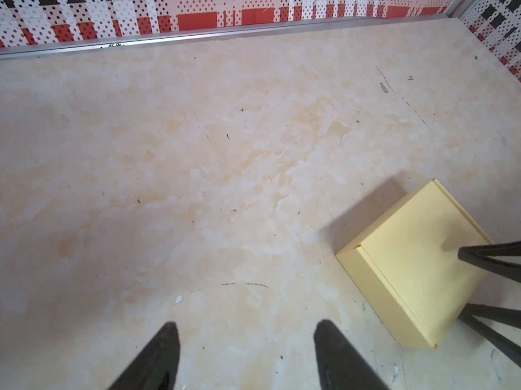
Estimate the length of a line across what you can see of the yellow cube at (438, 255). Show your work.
Physical span ≈ 15.3 cm
Endpoints: (374, 310), (476, 224)
Span in the image = √((476 − 374)² + (310 − 224)²) = 133 px
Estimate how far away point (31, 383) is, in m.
0.175
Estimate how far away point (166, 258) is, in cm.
22.8
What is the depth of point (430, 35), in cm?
50.6
